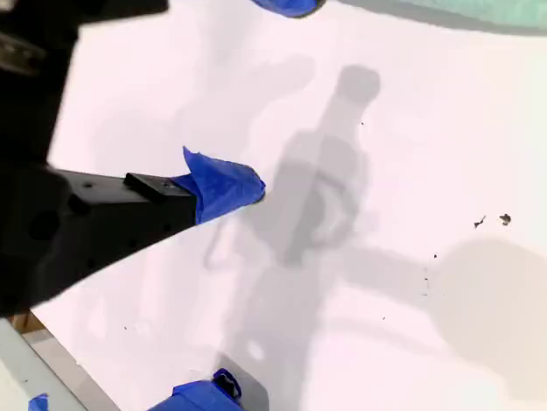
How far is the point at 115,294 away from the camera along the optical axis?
0.779 feet

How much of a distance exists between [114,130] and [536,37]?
22.8 centimetres

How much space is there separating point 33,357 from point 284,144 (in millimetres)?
373

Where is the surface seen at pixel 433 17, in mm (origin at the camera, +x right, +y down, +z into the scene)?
(62, -73, 132)

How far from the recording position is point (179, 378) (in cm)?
21.1

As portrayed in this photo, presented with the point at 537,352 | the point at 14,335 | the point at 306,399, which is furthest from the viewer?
the point at 14,335

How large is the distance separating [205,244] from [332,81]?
0.361 feet

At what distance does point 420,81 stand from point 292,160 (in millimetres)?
65

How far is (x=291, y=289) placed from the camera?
6.73 inches

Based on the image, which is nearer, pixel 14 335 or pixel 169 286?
pixel 169 286

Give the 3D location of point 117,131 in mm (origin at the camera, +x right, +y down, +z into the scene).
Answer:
(-104, -49, 230)

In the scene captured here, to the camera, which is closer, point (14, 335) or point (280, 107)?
point (280, 107)

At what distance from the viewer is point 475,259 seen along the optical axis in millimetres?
126

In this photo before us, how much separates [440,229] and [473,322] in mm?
37

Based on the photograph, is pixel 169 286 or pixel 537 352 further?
pixel 169 286

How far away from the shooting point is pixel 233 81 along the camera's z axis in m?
0.183

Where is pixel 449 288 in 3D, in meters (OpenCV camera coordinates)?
(0.068, 0.032, 0.132)

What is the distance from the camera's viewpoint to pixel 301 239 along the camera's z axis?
167mm

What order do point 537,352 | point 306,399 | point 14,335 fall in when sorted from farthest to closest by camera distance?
point 14,335
point 306,399
point 537,352

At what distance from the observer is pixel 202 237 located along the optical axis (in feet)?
0.647

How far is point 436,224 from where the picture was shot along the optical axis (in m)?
0.134

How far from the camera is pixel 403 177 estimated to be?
5.53 inches

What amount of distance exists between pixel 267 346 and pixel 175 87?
155 millimetres
